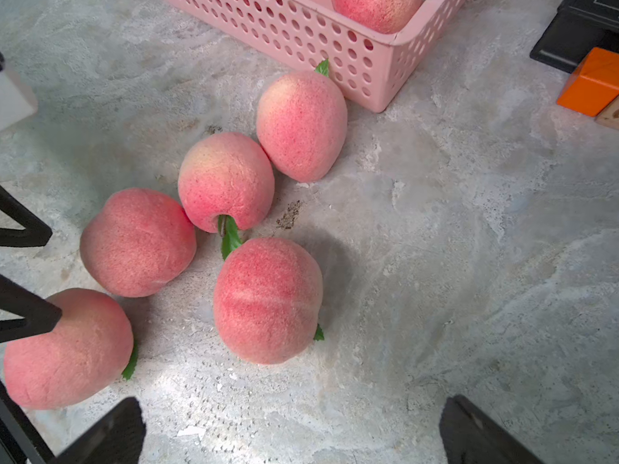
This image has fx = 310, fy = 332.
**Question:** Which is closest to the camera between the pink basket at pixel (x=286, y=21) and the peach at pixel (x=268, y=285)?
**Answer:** peach

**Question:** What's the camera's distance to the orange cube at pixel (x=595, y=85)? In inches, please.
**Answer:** 8.9

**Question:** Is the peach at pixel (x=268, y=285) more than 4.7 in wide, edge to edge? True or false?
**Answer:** False.

